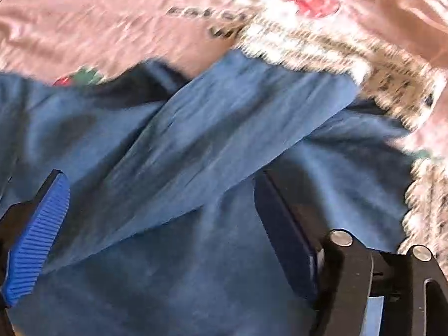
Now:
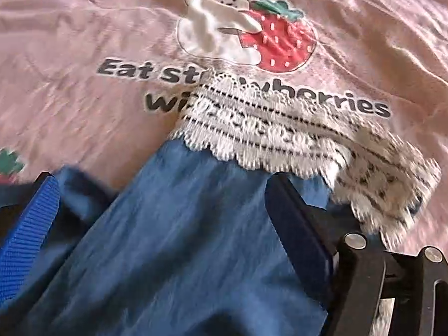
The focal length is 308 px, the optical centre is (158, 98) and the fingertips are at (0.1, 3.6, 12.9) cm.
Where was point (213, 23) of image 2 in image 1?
out of view
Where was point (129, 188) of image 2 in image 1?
[203, 74]
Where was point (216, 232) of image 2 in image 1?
[275, 99]
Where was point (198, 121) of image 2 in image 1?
[252, 39]
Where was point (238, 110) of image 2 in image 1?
[283, 35]
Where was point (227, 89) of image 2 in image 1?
[274, 20]
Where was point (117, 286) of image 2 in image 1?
[199, 134]
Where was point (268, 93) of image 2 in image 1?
[305, 25]
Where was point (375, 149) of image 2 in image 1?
[391, 63]
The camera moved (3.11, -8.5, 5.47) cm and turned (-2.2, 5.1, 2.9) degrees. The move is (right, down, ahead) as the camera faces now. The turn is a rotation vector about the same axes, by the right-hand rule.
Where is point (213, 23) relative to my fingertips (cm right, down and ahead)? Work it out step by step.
Same point in image 1: out of view, so can't triangulate
Estimated depth ≈ 31.2 cm
Right of the camera ≈ 5.7 cm
Down from the camera ≈ -7.9 cm
Offset = (right, down, depth) − fingertips = (5.7, -7.9, 31.2) − (0.1, 3.6, 12.9) = (5.6, -11.5, 18.3) cm
Is that point where the fingertips would close? no
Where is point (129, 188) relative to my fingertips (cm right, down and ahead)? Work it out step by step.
Same point in image 1: (203, 74)
Lens distortion: small
Without the rotation = (203, 74) rotated by (2.2, -5.1, -2.9) degrees = (174, 61)
Shift in y = 61 − 188 = -127 px
Pixels from centre = 61 − 98 = -37 px
Depth = (focal length × move down − pixels from centre × move ahead) ÷ shift = (308 × (-8.5) − (-37) × 5.47) ÷ (-127) = (-2618 − (-202.39)) ÷ (-127) = -2415.61 ÷ (-127) = 19.0 cm
Right of the camera = (x − centre x) × depth ÷ focal length = (129 − 158) × 19.0 ÷ 308 = -1.8 cm
Down from the camera = (y − centre y) × depth ÷ focal length = (188 − 98) × 19.0 ÷ 308 = 5.6 cm
Offset = (right, down, depth) − fingertips = (-1.8, 5.6, 19.0) − (0.1, 3.6, 12.9) = (-1.9, 2.0, 6.1) cm
Is that point where the fingertips would close? no
